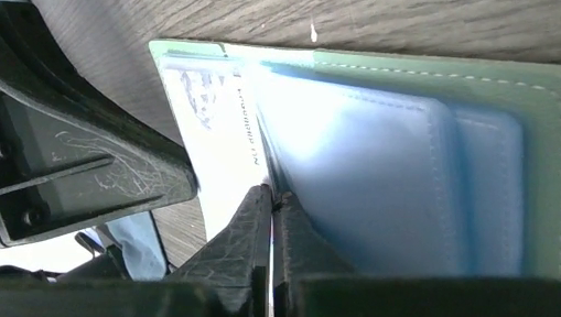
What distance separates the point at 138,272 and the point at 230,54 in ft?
1.03

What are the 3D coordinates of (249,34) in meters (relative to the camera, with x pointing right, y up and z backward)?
(-0.009, 0.035, -0.132)

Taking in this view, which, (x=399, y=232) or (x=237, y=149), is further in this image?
(x=237, y=149)

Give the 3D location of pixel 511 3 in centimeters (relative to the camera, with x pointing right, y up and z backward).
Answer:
(3.4, 2.3, -7.0)

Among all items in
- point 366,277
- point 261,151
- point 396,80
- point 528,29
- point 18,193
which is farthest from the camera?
point 18,193

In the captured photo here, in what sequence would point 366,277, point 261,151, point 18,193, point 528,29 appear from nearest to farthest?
point 366,277 → point 528,29 → point 261,151 → point 18,193

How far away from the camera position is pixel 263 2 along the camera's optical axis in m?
0.12

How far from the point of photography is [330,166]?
117 mm

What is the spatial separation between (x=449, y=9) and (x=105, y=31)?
0.20 m

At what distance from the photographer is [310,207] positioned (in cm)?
13.3

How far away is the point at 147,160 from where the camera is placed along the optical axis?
186mm

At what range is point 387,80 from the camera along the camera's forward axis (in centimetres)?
9.4

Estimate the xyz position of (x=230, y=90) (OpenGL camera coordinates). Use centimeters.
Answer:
(-1.5, 2.1, -14.5)

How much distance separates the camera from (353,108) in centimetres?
10.2

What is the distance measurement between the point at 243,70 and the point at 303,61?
2.6cm

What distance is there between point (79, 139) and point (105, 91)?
11.1 cm

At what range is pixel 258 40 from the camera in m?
0.13

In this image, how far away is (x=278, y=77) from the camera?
120mm

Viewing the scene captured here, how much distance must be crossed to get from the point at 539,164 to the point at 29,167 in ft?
0.62

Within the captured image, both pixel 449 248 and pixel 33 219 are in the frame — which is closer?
pixel 449 248

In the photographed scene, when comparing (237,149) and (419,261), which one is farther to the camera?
(237,149)

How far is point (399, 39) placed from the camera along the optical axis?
0.09m

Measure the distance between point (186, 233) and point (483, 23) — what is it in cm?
22.8
